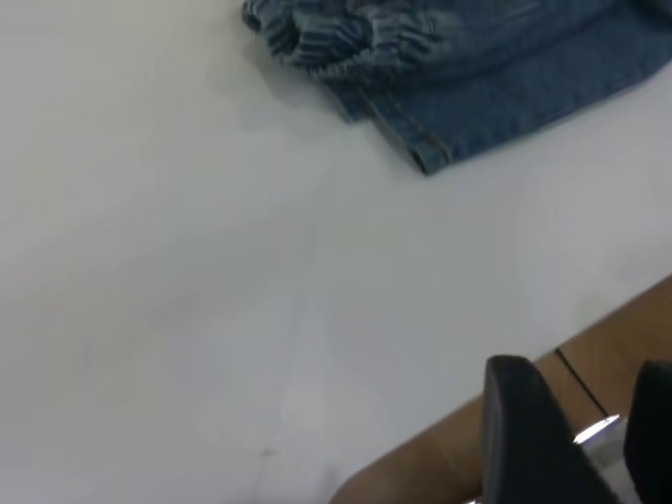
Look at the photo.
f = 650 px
- Range to the waistband at <347, 35>? Round it. Use a full sentence.
- The camera depth at the waistband at <347, 35> is 41 centimetres.
- is the spot at pixel <446, 198> further away than 22 centimetres from cam
Return a boolean.
- True
- What's the camera depth reading for the spot at pixel <99, 300>? Round it. Use a full sentence.
- The estimated depth of the spot at pixel <99, 300> from the camera is 39 centimetres.
- For the log: distance between the waistband at <347, 35> and the spot at pixel <638, 436>? Round it. Use a full sentence.
- The distance separating the waistband at <347, 35> and the spot at pixel <638, 436> is roughly 33 centimetres.
